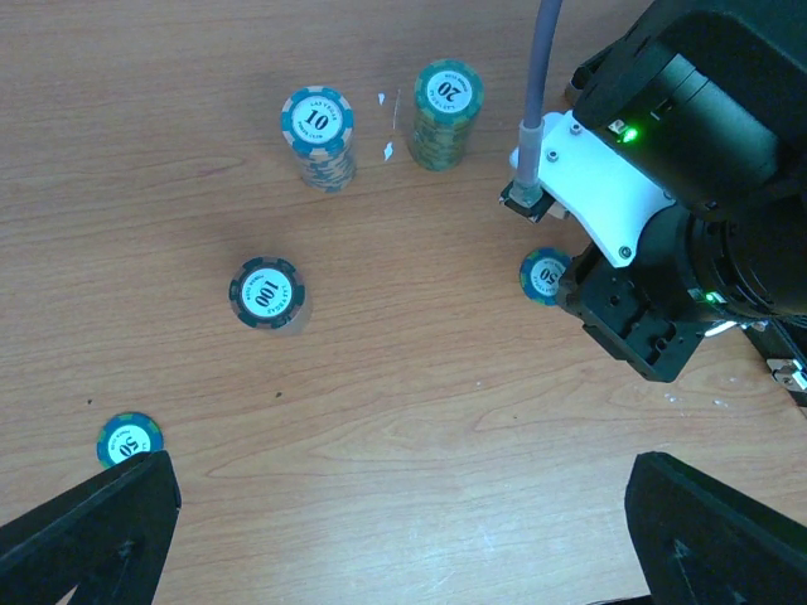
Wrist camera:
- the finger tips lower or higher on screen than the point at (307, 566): higher
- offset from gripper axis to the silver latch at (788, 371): right 0.256 m; down 0.104 m
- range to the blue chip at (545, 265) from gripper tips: 0.270 m
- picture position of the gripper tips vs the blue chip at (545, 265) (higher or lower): lower
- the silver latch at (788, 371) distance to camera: 0.323 m
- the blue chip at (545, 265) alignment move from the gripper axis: right 0.098 m; down 0.046 m
